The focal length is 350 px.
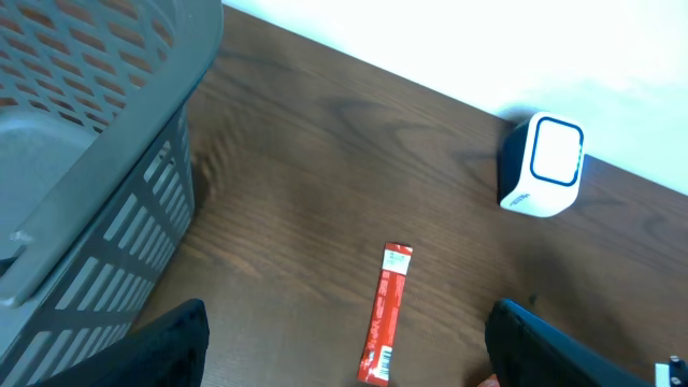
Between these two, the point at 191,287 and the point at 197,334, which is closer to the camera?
the point at 197,334

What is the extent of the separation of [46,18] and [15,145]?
17.8 cm

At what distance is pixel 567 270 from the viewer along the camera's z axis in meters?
0.487

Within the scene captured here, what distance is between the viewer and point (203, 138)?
431 mm

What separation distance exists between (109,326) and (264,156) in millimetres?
244

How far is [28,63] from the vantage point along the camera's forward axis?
293mm

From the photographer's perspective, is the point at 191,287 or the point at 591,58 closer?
the point at 191,287

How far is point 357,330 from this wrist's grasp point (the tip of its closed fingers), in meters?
0.321

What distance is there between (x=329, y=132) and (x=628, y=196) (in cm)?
50.1

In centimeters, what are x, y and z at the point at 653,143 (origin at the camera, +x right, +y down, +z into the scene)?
(46.9, -7.7, 52.9)

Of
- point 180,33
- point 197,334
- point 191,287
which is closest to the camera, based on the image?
point 197,334

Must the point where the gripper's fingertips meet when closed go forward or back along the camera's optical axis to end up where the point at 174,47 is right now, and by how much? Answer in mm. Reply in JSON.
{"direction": "forward", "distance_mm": 55}

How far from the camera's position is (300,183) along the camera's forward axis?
0.440m

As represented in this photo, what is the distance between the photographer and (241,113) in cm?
45.6

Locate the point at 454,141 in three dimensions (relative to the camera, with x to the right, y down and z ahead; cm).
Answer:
(16.1, -7.9, 52.2)

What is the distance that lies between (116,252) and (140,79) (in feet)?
0.467

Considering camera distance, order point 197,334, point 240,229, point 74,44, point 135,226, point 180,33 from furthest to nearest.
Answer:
point 240,229
point 74,44
point 135,226
point 180,33
point 197,334

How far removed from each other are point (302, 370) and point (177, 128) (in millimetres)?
278

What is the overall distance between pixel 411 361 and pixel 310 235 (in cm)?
18.4

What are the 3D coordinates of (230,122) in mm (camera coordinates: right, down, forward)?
(-149, -92, 447)

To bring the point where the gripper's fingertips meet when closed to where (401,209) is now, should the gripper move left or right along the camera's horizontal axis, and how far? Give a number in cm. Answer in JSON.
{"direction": "right", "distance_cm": 7.3}

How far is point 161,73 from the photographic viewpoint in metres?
0.144

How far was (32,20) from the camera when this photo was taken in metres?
0.242

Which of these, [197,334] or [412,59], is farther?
[412,59]

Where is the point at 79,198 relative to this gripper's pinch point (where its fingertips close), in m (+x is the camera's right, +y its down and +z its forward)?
(-0.092, -0.032, 0.024)

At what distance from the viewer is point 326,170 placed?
1.491 feet

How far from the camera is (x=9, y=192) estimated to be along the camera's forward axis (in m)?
0.339
